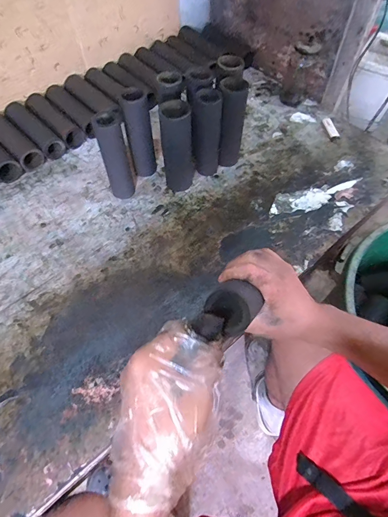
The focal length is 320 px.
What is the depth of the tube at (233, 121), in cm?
65.2
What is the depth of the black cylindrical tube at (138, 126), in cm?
64.0
